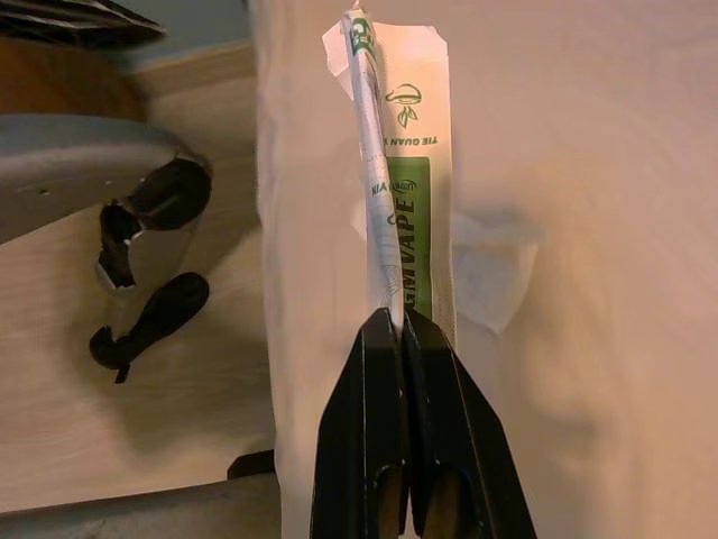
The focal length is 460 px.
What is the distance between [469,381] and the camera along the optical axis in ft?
0.263

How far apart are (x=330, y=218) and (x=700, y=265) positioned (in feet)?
0.618

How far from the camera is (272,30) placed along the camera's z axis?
1.224ft

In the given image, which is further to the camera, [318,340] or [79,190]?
[79,190]

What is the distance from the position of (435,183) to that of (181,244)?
0.423 m

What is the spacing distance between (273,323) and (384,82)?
0.155 meters

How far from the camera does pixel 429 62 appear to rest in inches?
5.53

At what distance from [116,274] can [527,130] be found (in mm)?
434

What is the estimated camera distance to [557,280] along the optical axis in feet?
0.725

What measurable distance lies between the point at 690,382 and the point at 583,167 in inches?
4.74

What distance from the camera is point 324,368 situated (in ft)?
0.738

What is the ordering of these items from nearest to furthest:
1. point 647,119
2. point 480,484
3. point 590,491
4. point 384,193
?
point 480,484 → point 384,193 → point 590,491 → point 647,119

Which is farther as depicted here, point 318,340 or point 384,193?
point 318,340

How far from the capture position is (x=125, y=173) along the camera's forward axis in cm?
39.3

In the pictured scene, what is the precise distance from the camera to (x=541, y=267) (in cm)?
22.5

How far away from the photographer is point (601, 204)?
0.783 ft

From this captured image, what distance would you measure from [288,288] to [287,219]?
0.156 feet

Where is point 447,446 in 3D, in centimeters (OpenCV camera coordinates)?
(1.3, 2.8, 6.8)

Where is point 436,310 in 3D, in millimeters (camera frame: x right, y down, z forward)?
(23, 14, 136)

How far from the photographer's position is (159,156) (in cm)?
40.8

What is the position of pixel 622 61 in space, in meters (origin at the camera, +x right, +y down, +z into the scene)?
(0.165, -0.126, 0.286)

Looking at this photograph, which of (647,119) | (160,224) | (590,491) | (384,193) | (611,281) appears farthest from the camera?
(160,224)

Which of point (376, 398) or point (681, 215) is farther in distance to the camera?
point (681, 215)
